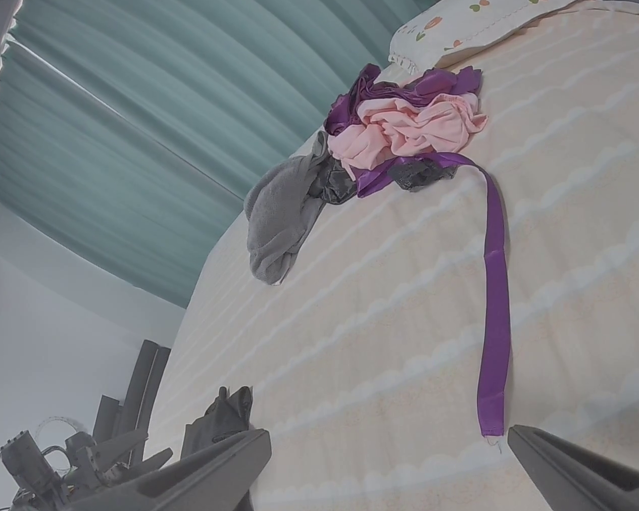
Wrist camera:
Is the separation between point column 372, row 427 and the camera under 0.09m? nope
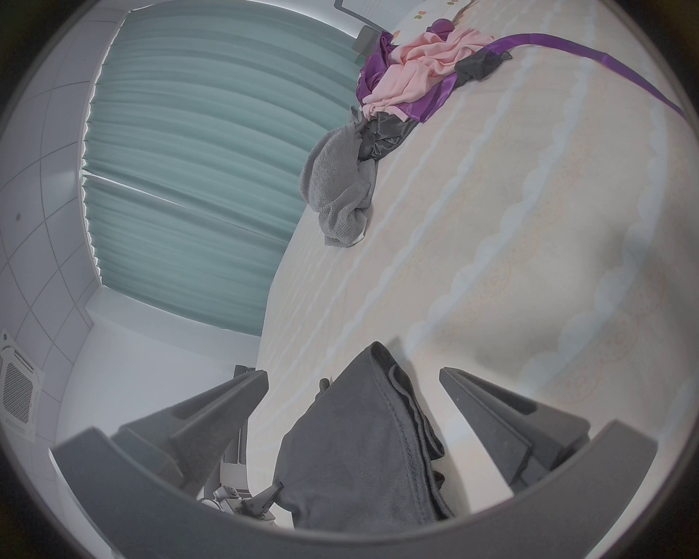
Is the separation between point column 513, row 241 and the camera under 0.2m? yep
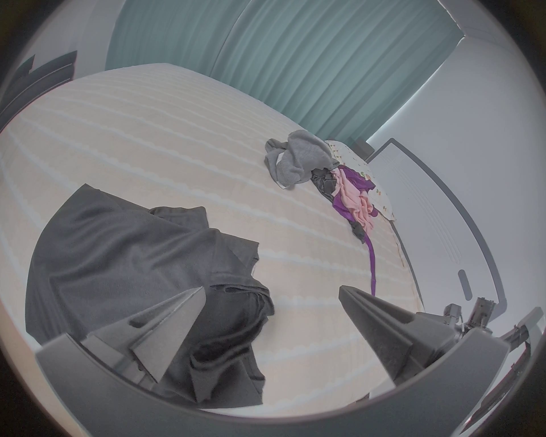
Is the separation between point column 237, row 251 and the camera under 0.4m? yep
